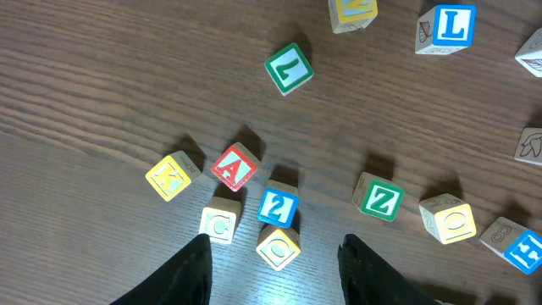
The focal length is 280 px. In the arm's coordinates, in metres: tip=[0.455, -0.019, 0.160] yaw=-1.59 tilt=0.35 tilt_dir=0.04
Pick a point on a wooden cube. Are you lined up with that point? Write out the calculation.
Wooden cube: pixel (172, 174)
Where the gripper would land: (275, 169)
Error right in the image ≈ -0.088 m
Error up in the image ≈ -0.001 m
Image right, in the arm's axes = (cos(yaw), sin(yaw)) = (cos(-1.59), sin(-1.59)) = (-0.019, -1.000)
Image up, in the arm's axes = (-sin(yaw), cos(yaw)) = (1.000, -0.019)
Move = error right × image right + error up × image up = -0.088 × (-0.019, -1.000) + (-0.001) × (1.000, -0.019) = (0.001, 0.088) m
New position = tip + move = (0.455, -0.019) + (0.001, 0.088) = (0.456, 0.069) m
Distance to move = √(0.001² + 0.088²) = 0.088 m
Lined up (within 0.02 m)? 0.088 ≥ 0.02, so no
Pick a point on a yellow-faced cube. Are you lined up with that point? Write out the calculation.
Yellow-faced cube: pixel (446, 213)
Where the gripper would land: (275, 169)
Error right in the image ≈ 0.144 m
Error up in the image ≈ -0.028 m
Image right, in the arm's axes = (cos(yaw), sin(yaw)) = (cos(-1.59), sin(-1.59)) = (-0.019, -1.000)
Image up, in the arm's axes = (-sin(yaw), cos(yaw)) = (1.000, -0.019)
Move = error right × image right + error up × image up = 0.144 × (-0.019, -1.000) + (-0.028) × (1.000, -0.019) = (-0.031, -0.143) m
New position = tip + move = (0.455, -0.019) + (-0.031, -0.143) = (0.424, -0.162) m
Distance to move = √((-0.031)² + (-0.143)²) = 0.146 m
Lined up (within 0.02 m)? 0.146 ≥ 0.02, so no
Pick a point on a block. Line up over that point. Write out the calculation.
Block: pixel (445, 30)
Where the gripper would land: (275, 169)
Error right in the image ≈ 0.129 m
Error up in the image ≈ 0.116 m
Image right, in the arm's axes = (cos(yaw), sin(yaw)) = (cos(-1.59), sin(-1.59)) = (-0.019, -1.000)
Image up, in the arm's axes = (-sin(yaw), cos(yaw)) = (1.000, -0.019)
Move = error right × image right + error up × image up = 0.129 × (-0.019, -1.000) + 0.116 × (1.000, -0.019) = (0.114, -0.131) m
New position = tip + move = (0.455, -0.019) + (0.114, -0.131) = (0.569, -0.150) m
Distance to move = √(0.114² + (-0.131)²) = 0.174 m
Already lined up (within 0.02 m)? 0.174 ≥ 0.02, so no
